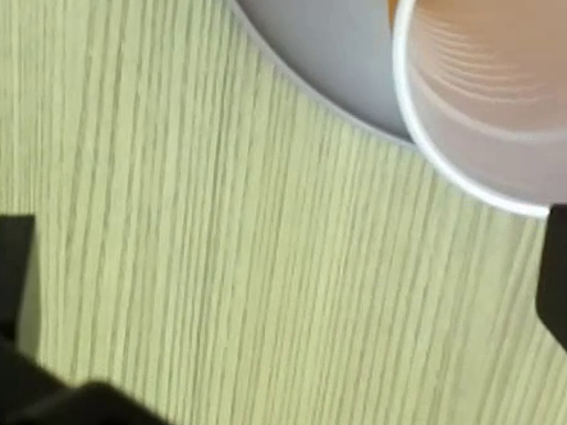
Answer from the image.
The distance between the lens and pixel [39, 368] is 11 centimeters.
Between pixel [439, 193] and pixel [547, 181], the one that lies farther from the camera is pixel [439, 193].
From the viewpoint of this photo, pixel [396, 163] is 36 centimeters away.
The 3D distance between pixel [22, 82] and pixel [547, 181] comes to 17 centimeters.
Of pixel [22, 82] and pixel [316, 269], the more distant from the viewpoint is pixel [316, 269].
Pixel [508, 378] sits 41 centimeters from the camera.
